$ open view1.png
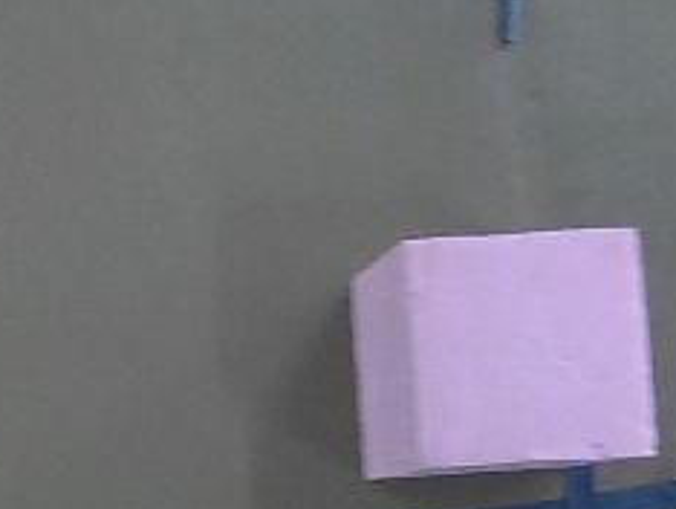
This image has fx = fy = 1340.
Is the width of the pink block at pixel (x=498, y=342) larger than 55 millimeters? Yes.
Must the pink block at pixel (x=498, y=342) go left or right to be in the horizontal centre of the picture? Left.
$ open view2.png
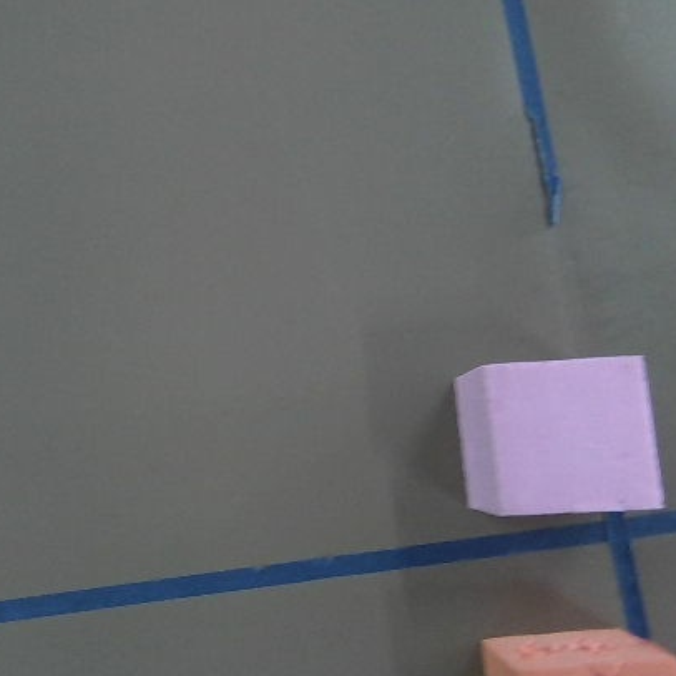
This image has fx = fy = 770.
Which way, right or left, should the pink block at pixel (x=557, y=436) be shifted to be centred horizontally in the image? Left.
